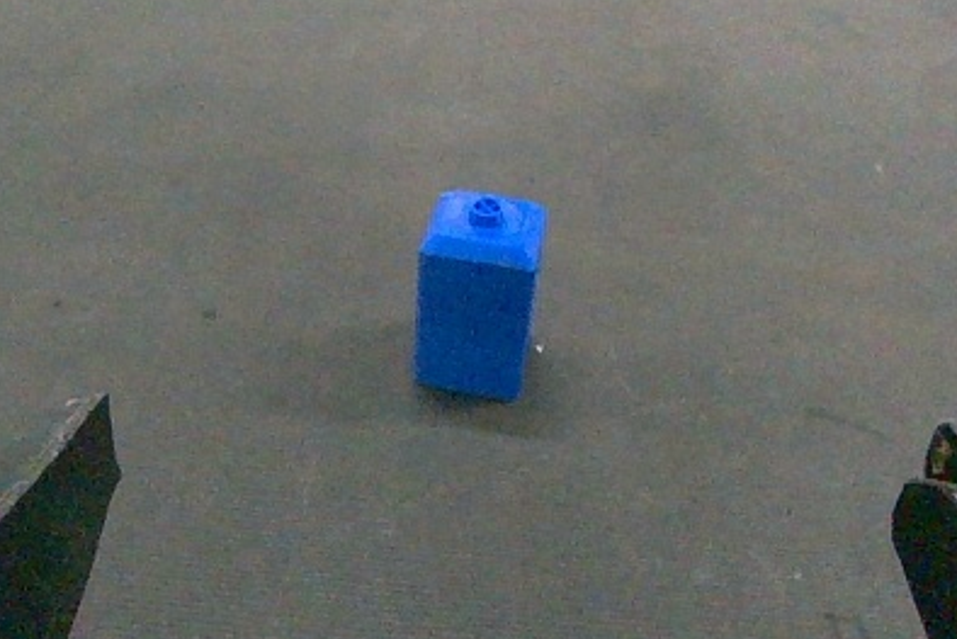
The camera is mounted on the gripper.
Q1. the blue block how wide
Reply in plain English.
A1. The blue block measures 4.8 cm across.

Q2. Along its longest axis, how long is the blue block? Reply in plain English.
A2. Physically, the blue block is about 8.4 cm in length.

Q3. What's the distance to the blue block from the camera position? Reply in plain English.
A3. The blue block lies at roughly 38.2 cm from the camera.

